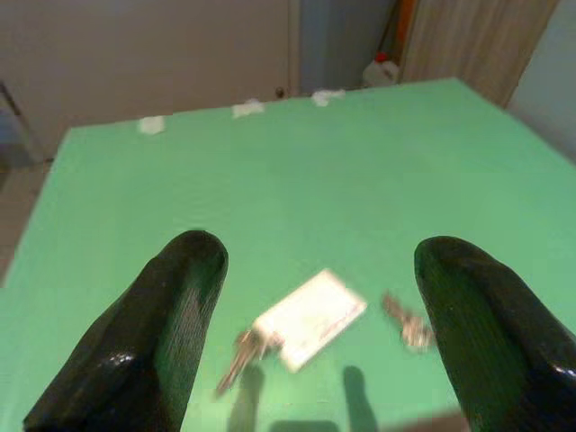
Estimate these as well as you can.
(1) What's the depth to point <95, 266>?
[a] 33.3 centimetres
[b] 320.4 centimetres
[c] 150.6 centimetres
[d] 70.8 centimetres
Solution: a
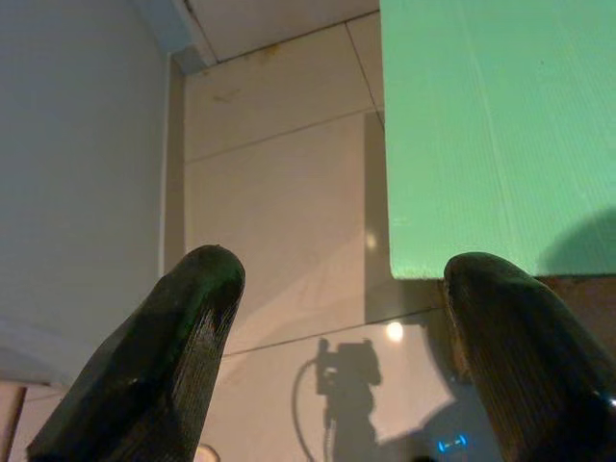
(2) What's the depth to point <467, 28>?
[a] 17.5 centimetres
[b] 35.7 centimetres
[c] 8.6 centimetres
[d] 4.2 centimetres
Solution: b
